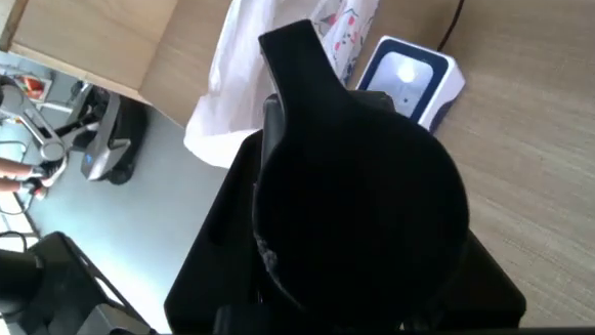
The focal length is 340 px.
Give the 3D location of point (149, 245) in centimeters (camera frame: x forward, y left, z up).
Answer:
(173.1, 77.5, -40.5)

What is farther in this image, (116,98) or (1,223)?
(1,223)

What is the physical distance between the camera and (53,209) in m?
2.293

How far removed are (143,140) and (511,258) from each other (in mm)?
1952

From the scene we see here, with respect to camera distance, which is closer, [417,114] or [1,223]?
[417,114]

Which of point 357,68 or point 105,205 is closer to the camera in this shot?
point 357,68

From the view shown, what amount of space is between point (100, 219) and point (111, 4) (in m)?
1.686

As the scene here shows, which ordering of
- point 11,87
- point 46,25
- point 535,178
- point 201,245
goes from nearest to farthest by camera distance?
point 201,245, point 535,178, point 46,25, point 11,87

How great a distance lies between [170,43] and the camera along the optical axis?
2.367 feet

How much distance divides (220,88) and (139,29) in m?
0.332

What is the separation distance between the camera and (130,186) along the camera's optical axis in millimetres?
1895

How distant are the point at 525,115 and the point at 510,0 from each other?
13.7 cm

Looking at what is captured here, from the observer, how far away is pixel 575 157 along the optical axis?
0.319m

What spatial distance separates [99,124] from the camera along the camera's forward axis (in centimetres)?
172.5

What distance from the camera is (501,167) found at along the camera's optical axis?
1.148ft

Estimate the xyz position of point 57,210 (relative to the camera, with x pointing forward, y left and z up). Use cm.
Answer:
(225.7, 165.4, -29.7)

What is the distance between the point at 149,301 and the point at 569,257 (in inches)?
69.21

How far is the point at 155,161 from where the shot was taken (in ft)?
6.002

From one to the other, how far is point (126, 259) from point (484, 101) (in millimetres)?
1905

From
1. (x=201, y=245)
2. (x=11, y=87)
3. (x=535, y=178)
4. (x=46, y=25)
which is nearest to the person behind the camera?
(x=201, y=245)

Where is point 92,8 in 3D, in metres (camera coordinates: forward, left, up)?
(0.628, 0.399, 0.309)

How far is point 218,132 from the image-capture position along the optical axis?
1.704 feet

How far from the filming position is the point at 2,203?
2.418 meters
